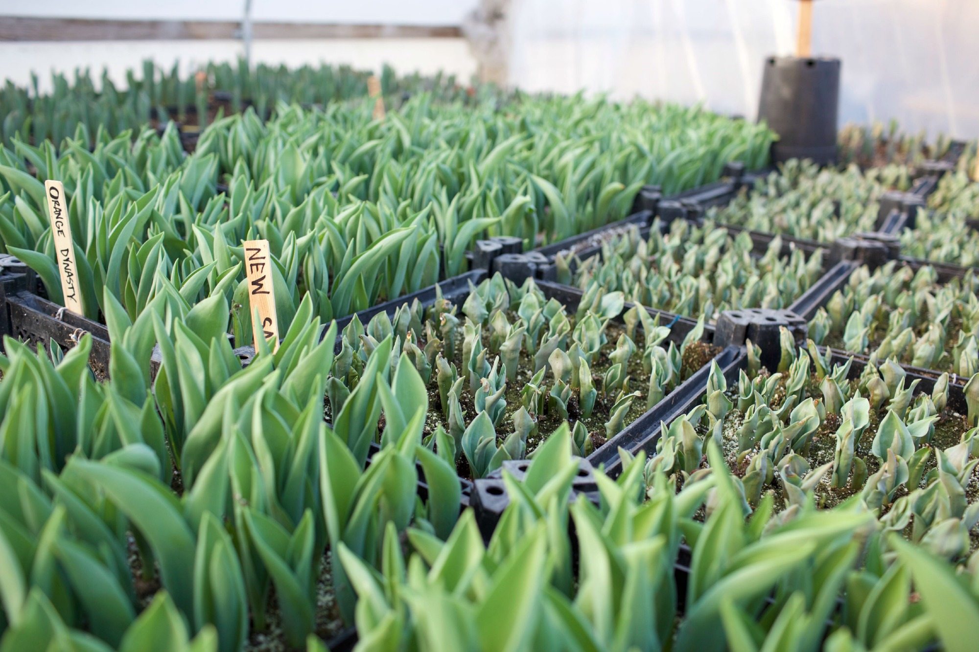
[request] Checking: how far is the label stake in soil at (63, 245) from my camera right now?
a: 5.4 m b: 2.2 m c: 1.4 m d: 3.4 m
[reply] c
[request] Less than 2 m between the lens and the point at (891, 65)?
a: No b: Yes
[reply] a
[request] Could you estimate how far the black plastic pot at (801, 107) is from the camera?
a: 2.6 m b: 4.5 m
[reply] a
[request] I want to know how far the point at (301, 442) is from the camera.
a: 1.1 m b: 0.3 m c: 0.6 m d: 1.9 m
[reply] a
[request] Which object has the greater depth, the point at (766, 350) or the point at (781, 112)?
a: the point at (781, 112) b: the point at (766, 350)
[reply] a
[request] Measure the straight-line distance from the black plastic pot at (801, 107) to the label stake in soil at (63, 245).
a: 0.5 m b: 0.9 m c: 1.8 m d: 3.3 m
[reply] c
